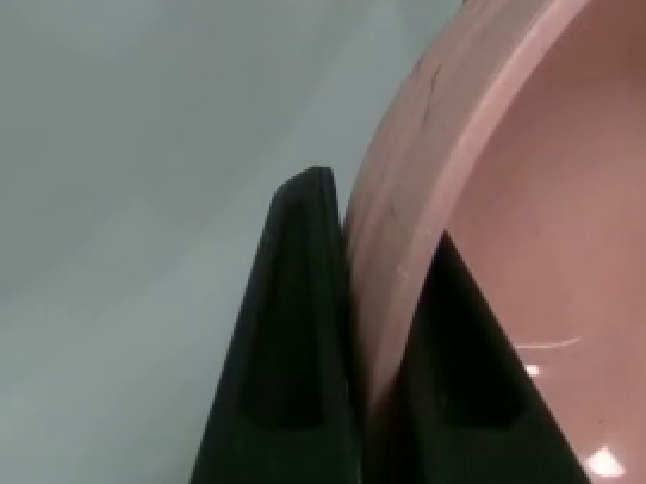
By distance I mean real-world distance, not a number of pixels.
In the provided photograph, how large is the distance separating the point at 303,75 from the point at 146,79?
0.054 m

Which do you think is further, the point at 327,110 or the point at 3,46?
the point at 327,110

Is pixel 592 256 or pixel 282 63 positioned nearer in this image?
pixel 592 256

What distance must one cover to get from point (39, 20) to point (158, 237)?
0.095 m

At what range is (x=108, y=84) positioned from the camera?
0.186 meters

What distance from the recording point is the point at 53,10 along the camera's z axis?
16.1cm

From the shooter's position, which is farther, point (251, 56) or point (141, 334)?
point (141, 334)

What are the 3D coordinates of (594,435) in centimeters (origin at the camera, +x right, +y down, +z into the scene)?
(6.1, 4.3, 17.7)

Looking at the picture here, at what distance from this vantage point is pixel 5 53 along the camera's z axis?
0.529 ft

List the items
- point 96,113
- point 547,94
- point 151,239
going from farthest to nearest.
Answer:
point 151,239 → point 96,113 → point 547,94

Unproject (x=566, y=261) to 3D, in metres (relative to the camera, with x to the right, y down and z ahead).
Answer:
(0.052, 0.004, 0.168)

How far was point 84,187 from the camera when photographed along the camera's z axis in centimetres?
20.6

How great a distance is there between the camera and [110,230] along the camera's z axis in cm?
22.6

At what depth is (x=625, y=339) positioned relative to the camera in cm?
17.8

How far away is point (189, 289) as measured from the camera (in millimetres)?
280

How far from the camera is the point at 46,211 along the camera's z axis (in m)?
0.203

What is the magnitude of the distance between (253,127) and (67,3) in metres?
0.079

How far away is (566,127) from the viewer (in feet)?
0.505

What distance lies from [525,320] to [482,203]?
0.106 feet

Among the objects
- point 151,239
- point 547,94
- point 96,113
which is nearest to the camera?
point 547,94

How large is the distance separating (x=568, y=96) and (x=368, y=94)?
115mm

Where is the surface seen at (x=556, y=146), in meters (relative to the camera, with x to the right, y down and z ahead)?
(0.046, -0.019, 0.156)

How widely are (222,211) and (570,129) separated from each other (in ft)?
0.423
